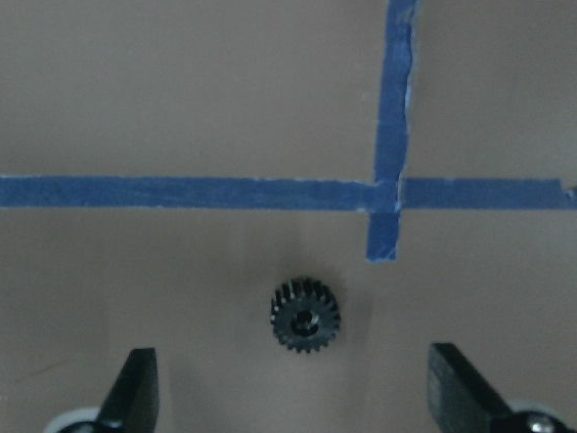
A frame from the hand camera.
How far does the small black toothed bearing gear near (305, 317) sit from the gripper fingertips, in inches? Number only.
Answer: 0.8
